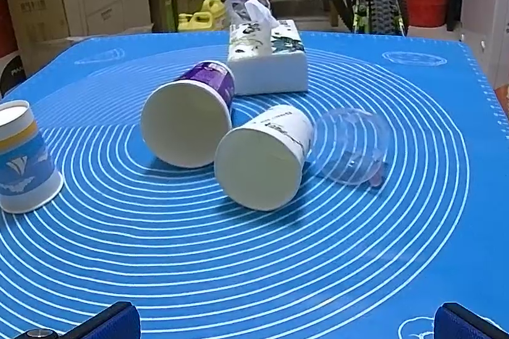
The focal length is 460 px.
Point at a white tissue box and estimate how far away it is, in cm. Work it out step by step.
Pixel: (265, 60)
Edge pixels: (227, 60), (306, 55)
Apparent span = √((306 - 227)² + (60 - 55)²) = 79 px
Physical span ≈ 8.8 cm
Distance from the camera = focal length · physical span / apparent span = 460 · 8.8 / 79 = 51.2 cm
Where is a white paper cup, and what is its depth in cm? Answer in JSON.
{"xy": [259, 163], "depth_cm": 34.1}
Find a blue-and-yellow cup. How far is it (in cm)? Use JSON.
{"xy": [29, 180], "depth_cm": 35.9}
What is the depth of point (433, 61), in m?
0.609
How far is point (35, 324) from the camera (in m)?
0.272
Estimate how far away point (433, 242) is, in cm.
32.7
